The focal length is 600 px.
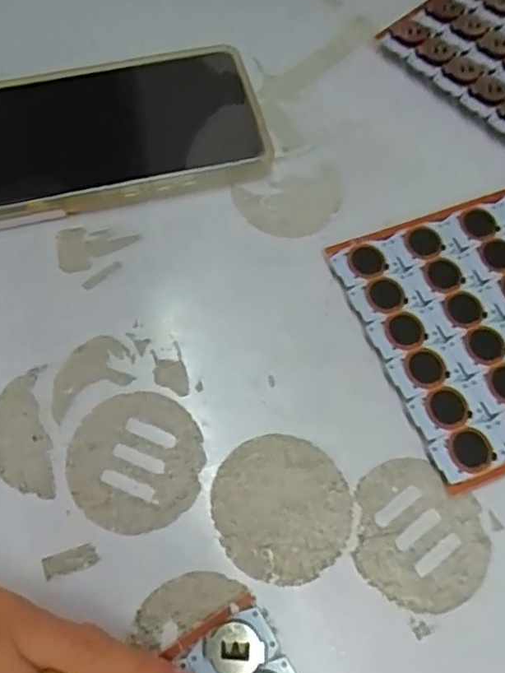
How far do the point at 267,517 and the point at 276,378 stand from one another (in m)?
0.056

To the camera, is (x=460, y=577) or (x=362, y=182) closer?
(x=460, y=577)

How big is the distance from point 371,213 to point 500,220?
6.3 centimetres

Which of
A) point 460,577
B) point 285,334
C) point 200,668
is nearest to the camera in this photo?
point 200,668

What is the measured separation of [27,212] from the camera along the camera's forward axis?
27.0cm

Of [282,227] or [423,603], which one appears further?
[282,227]

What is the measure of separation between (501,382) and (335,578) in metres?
0.107

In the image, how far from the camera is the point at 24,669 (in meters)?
0.189

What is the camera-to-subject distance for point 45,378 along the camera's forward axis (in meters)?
0.252

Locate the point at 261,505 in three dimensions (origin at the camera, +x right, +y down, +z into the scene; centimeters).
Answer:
(0.3, 6.6, 24.2)

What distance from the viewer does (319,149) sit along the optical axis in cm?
31.0

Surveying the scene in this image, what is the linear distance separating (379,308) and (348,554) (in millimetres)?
103

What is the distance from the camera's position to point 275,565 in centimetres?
23.5

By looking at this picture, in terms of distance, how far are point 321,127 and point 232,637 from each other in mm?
241

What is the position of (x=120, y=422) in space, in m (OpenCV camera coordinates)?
(-0.055, 0.035, 0.248)

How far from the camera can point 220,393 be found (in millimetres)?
258

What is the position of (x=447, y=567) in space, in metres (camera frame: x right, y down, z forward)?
(0.073, 0.087, 0.241)

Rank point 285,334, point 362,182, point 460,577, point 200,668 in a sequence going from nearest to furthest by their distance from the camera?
point 200,668 → point 460,577 → point 285,334 → point 362,182

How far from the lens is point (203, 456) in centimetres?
24.7

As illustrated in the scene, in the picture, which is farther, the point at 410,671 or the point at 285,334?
the point at 285,334

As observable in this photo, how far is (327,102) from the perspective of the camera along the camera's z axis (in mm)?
323

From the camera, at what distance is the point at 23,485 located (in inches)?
9.31

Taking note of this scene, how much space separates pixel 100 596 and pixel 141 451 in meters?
0.054
